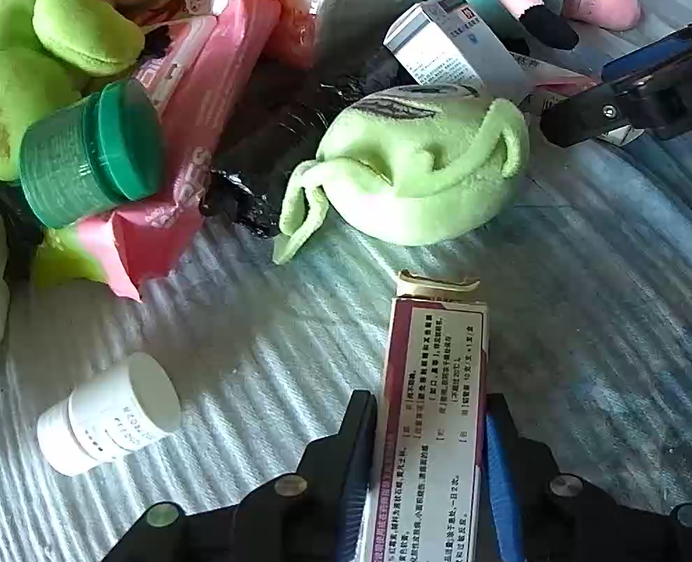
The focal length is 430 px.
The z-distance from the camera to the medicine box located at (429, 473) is 3.9 inches.
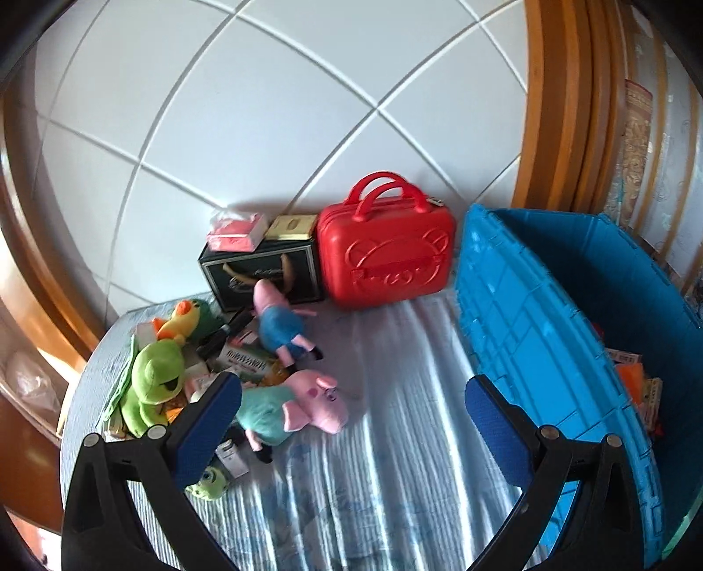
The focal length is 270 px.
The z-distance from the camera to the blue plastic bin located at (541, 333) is 9.8 inches.
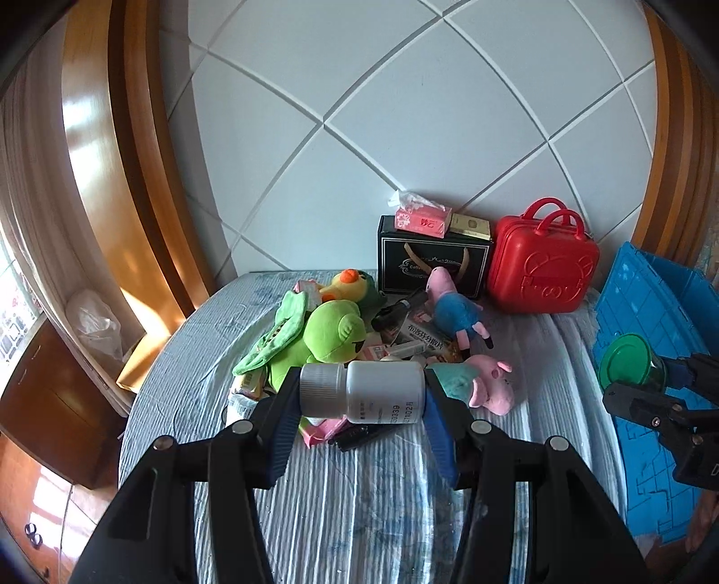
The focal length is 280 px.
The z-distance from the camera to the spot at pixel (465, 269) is 24.9 inches.
